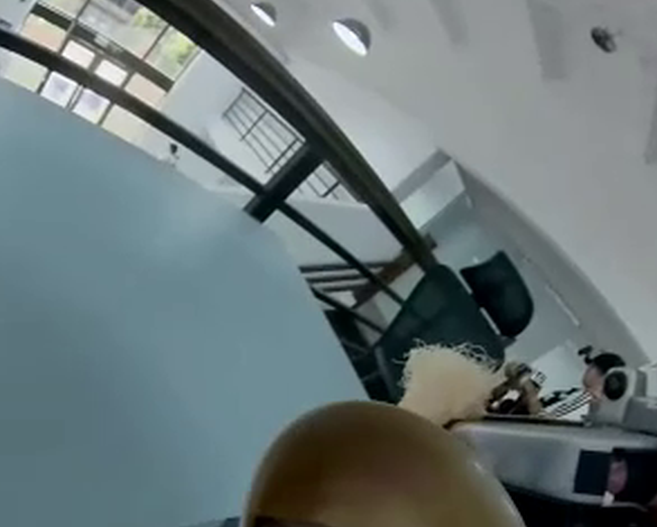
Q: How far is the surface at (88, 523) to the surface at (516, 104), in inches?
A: Best guess: 195.3 in.
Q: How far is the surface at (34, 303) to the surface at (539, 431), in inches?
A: Best guess: 11.8 in.
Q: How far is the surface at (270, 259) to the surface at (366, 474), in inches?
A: Best guess: 21.1 in.
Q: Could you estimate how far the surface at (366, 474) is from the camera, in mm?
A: Around 128 mm.
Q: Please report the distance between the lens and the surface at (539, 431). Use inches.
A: That's 4.9 in.
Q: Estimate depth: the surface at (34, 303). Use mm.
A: 181 mm or so.
